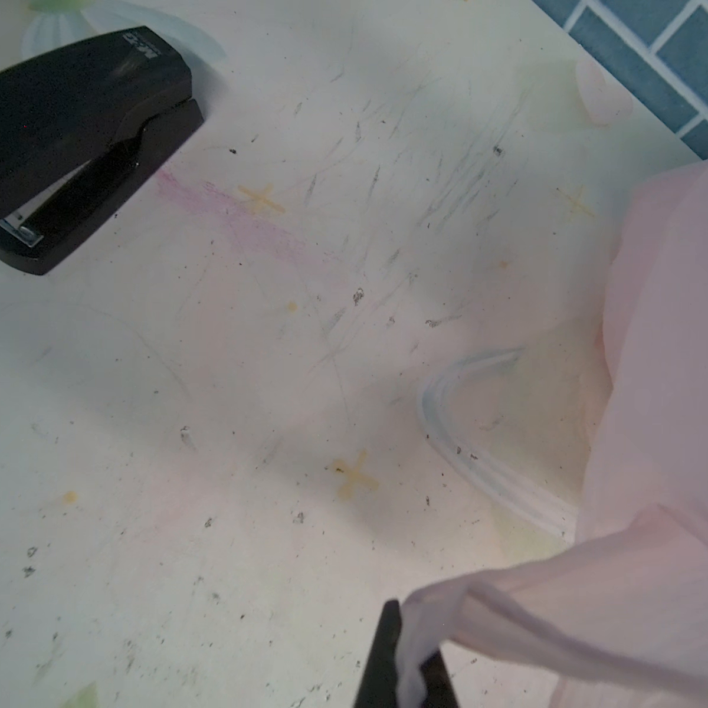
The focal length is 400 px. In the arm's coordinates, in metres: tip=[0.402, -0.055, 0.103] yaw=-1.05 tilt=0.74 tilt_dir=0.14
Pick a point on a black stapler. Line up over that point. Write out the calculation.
Black stapler: pixel (44, 146)
Where the gripper would land: (397, 617)
Gap right in the image ≈ -0.110 m
Gap up in the image ≈ 0.137 m
Image right, in the arm's axes = (cos(yaw), sin(yaw)) = (cos(-1.05), sin(-1.05)) = (0.498, -0.867)
Image up, in the arm's axes = (-sin(yaw), cos(yaw)) = (0.867, 0.498)
Move = gap right * image right + gap up * image up = -0.110 * (0.498, -0.867) + 0.137 * (0.867, 0.498) = (0.064, 0.164) m
Target = tip + move = (0.402, -0.055) + (0.064, 0.164) = (0.466, 0.109) m
Distance to move = sqrt(0.064^2 + 0.164^2) = 0.176 m
Lined up already (within 0.02 m)? 0.176 >= 0.02, so no
